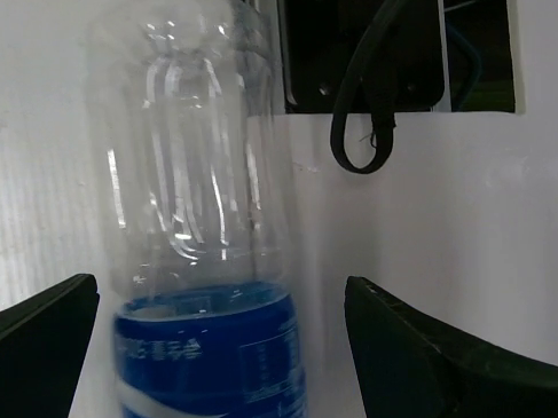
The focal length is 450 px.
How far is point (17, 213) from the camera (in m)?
0.179
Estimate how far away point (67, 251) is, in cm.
18.1
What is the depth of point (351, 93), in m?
0.188
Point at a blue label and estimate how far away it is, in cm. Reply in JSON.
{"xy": [211, 397], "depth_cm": 12.5}
